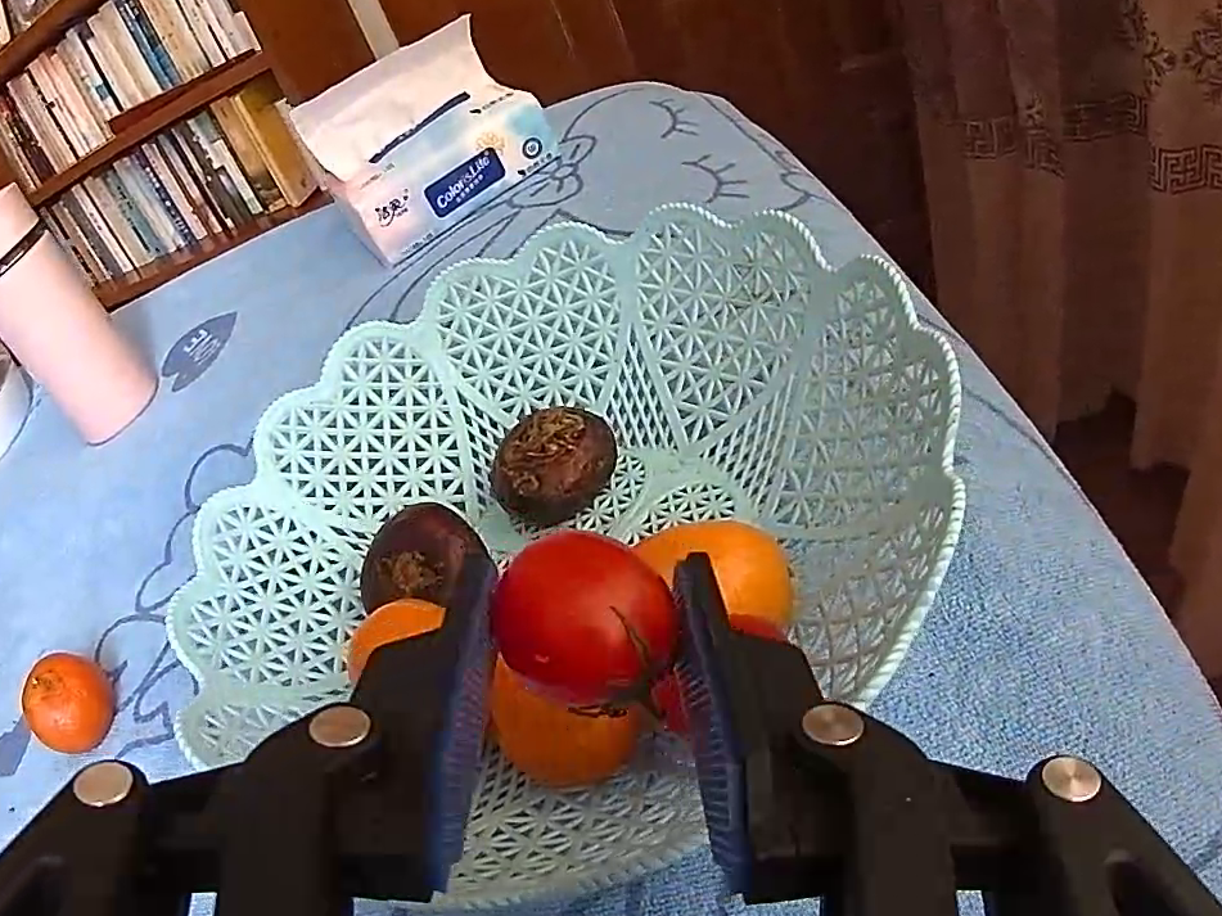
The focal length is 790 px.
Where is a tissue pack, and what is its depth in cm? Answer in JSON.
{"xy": [419, 139], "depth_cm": 44.1}
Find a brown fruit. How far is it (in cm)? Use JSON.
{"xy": [555, 458], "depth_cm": 23.5}
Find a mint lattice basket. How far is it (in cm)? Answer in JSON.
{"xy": [776, 388], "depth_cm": 23.0}
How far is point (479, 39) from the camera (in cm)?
118.0
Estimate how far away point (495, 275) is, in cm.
27.8
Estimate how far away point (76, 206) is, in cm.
131.3
